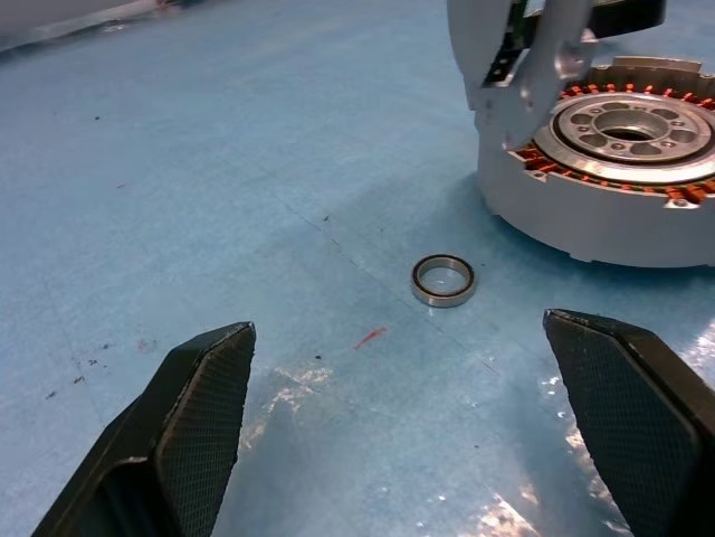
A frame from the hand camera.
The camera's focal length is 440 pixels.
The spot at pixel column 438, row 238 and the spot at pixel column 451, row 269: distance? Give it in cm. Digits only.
1.6
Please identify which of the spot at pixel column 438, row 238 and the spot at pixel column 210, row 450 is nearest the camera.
spot at pixel column 210, row 450
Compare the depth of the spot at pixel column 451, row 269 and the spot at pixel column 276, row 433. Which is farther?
spot at pixel column 451, row 269
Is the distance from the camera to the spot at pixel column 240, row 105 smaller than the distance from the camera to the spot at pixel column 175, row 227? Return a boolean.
false
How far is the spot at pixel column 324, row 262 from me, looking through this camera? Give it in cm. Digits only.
15.9
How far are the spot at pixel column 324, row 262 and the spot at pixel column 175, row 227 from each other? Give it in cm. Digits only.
7.1
